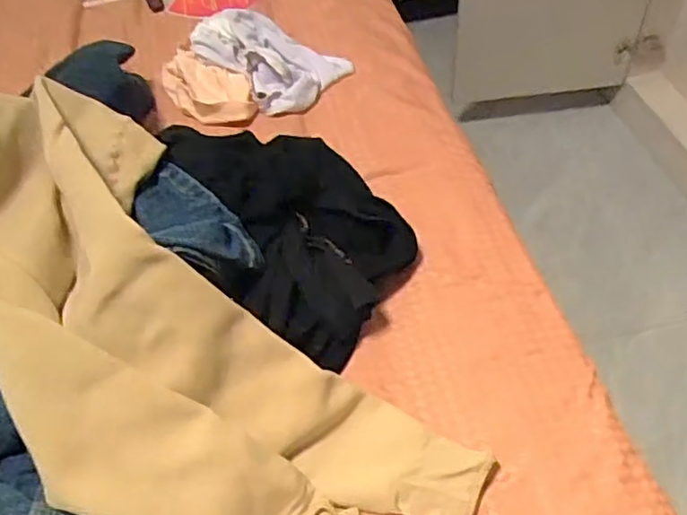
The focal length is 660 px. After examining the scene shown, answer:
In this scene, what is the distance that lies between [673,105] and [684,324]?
27.12 inches

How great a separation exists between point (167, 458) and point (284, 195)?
30.4 cm

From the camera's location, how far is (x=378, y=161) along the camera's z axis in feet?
2.775

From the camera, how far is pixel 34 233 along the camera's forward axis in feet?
1.980

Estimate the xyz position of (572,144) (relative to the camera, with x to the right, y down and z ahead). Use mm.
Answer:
(572, -281, 1644)

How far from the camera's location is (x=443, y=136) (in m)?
0.887

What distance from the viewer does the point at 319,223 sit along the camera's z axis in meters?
0.701

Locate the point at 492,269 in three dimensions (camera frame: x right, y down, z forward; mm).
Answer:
(164, 13, 725)

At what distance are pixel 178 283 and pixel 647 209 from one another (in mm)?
1176

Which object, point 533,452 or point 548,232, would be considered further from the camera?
point 548,232

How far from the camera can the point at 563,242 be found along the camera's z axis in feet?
4.479

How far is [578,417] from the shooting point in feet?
1.969

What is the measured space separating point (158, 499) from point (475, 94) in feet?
4.555

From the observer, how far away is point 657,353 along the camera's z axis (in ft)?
3.946

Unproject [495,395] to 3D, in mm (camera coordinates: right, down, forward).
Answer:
(143, 130, 621)

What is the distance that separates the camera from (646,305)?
1277 mm

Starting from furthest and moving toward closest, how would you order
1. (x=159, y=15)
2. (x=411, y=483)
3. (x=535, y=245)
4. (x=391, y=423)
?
(x=535, y=245)
(x=159, y=15)
(x=391, y=423)
(x=411, y=483)

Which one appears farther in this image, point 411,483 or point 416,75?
point 416,75

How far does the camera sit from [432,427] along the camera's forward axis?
60.7cm

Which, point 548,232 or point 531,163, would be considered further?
point 531,163

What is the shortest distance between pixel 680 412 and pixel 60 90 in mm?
1064

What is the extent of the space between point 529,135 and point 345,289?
1.186 metres

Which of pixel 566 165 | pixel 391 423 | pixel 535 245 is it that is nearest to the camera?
pixel 391 423
